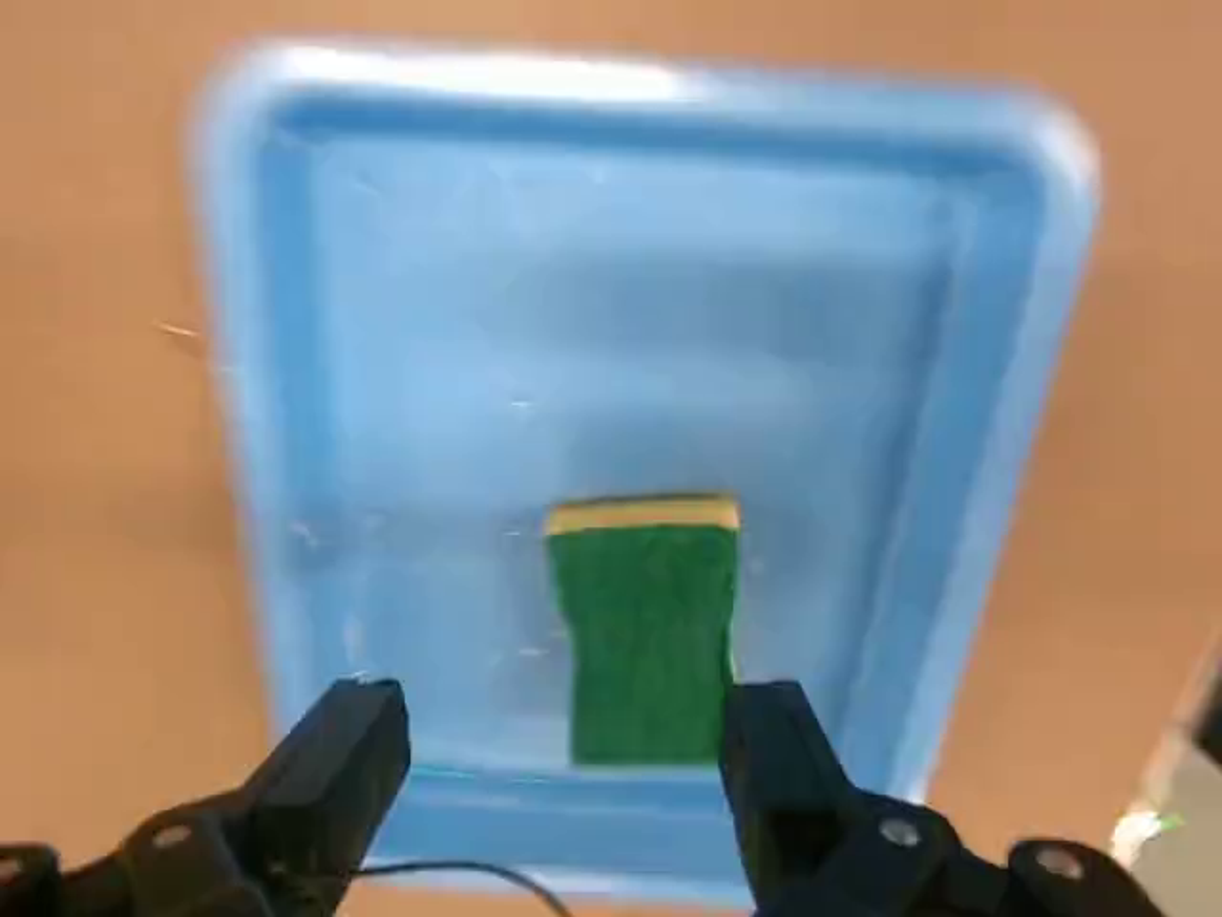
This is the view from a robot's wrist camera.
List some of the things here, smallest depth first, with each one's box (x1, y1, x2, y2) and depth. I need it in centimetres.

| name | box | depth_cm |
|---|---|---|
| blue plastic tray | [197, 44, 1096, 904] | 26.0 |
| green sponge | [548, 497, 739, 766] | 26.8 |

